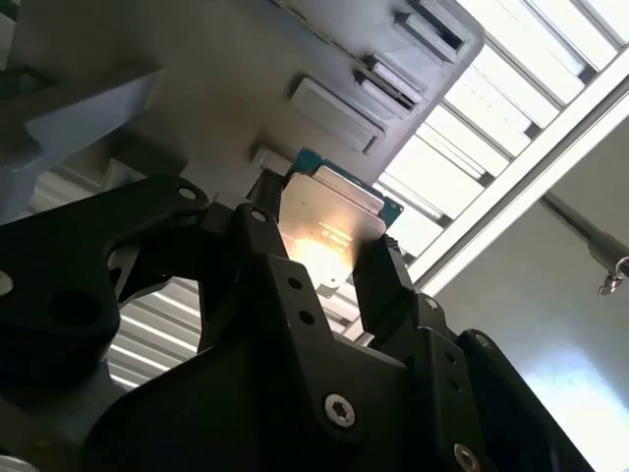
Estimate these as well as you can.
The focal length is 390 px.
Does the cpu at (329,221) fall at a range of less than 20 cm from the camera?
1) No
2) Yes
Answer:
2
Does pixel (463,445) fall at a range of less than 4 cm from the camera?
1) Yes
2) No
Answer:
2
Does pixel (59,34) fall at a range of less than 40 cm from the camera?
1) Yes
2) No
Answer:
1
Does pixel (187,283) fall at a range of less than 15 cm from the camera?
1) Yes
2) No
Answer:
2
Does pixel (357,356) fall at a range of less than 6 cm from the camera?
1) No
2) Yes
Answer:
1
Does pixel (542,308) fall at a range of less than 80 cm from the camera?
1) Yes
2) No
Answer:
2
